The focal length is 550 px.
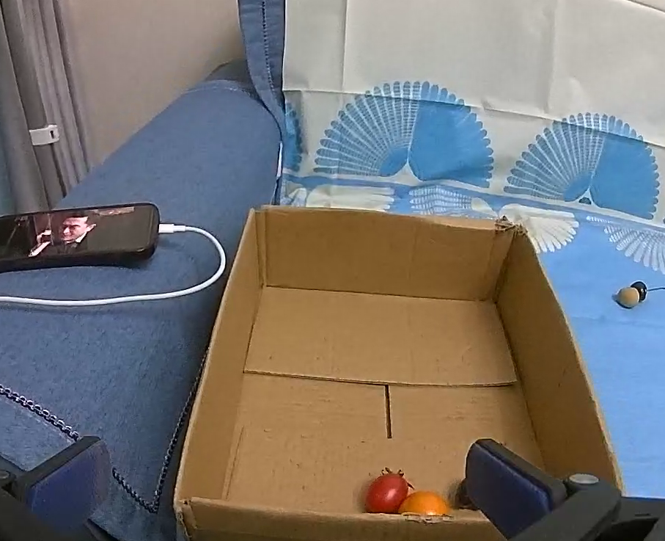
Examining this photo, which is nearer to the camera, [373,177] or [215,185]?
[215,185]

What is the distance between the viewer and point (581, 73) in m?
0.734

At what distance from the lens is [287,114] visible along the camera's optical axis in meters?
0.807

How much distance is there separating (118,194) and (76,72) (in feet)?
2.268

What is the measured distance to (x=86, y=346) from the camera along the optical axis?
351 mm

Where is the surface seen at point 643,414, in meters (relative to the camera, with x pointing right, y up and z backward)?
(0.337, -0.147, -0.503)

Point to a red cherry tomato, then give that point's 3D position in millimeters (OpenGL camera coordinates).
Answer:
(386,493), at (42, -163, -377)

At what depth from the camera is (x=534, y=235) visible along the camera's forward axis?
0.758 meters

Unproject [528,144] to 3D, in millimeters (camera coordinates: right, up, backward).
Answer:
(302, 195, -788)

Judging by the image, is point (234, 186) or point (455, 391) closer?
point (455, 391)

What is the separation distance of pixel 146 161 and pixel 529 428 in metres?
0.486

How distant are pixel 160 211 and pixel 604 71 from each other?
2.215 feet

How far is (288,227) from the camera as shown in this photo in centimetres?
56.1

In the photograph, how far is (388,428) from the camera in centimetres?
46.7

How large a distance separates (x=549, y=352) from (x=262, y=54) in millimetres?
599

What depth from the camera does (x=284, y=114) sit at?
0.808 meters

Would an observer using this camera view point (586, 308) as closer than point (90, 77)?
Yes

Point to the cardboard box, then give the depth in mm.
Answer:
[548,335], 458 mm

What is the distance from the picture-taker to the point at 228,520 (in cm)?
28.3

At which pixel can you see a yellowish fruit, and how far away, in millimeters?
(628, 296), 638 millimeters
